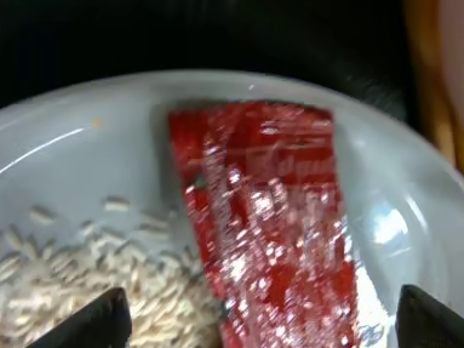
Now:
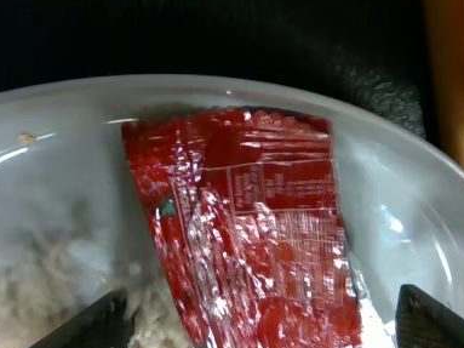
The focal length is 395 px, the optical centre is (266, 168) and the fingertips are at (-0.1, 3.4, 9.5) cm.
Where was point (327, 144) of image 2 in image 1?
[330, 132]
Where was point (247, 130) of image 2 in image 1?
[265, 119]
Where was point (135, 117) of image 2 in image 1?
[179, 106]
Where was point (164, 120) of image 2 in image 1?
[200, 109]
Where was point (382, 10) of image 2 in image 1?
[373, 27]
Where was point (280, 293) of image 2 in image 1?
[288, 260]
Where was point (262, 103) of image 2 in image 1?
[278, 96]
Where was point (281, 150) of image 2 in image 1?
[292, 136]
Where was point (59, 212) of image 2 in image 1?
[115, 183]
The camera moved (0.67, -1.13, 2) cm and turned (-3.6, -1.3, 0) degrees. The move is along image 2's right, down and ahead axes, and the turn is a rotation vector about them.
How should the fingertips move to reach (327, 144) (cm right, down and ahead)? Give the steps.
Same point in image 1: (330, 132)
Lens distortion: small
With the camera's turn undone = (330, 132) rotated by (3.6, 1.3, 0) degrees = (340, 107)
Parallax in y = 107 − 144 = -37 px
Pixels from centre = 107 − 168 = -61 px
Depth = (focal length × move down − pixels from centre × move ahead) ÷ parallax = (395 × (-1.13) − (-61) × 2) ÷ (-37) = (-446.35 − (-122)) ÷ (-37) = -324.35 ÷ (-37) = 8.8 cm
Right of the camera = (x − centre x) × depth ÷ focal length = (327 − 266) × 8.8 ÷ 395 = 1.4 cm
Down from the camera = (y − centre y) × depth ÷ focal length = (144 − 168) × 8.8 ÷ 395 = -0.5 cm
Offset = (right, down, depth) − fingertips = (1.4, -0.5, 8.8) − (-0.1, 3.4, 9.5) = (1.5, -3.9, -0.7) cm
If I closed now, would that point be between the fingertips? no
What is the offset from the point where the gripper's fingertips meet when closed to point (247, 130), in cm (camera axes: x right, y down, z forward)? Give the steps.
Same point in image 1: (265, 119)
Lens distortion: small
With the camera's turn undone = (265, 119) rotated by (3.6, 1.3, 0) degrees = (274, 94)
Parallax in y = 94 − 130 = -36 px
Pixels from centre = 94 − 168 = -74 px
Depth = (focal length × move down − pixels from centre × move ahead) ÷ parallax = (395 × (-1.13) − (-74) × 2) ÷ (-36) = (-446.35 − (-148)) ÷ (-36) = -298.35 ÷ (-36) = 8.3 cm
Right of the camera = (x − centre x) × depth ÷ focal length = (247 − 266) × 8.3 ÷ 395 = -0.4 cm
Down from the camera = (y − centre y) × depth ÷ focal length = (130 − 168) × 8.3 ÷ 395 = -0.8 cm
Offset = (right, down, depth) − fingertips = (-0.4, -0.8, 8.3) − (-0.1, 3.4, 9.5) = (-0.3, -4.2, -1.2) cm
If I closed now, would that point be between the fingertips? no
